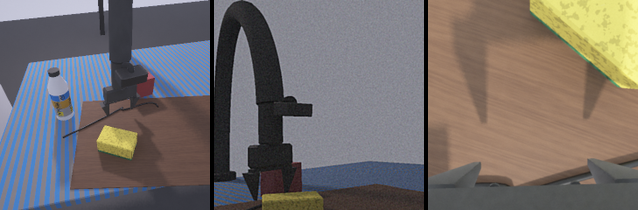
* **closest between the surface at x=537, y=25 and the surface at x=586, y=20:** The surface at x=586, y=20.
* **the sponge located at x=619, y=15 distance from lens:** 116 mm.
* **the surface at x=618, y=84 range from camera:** 153 mm.
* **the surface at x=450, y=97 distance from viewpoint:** 160 mm.
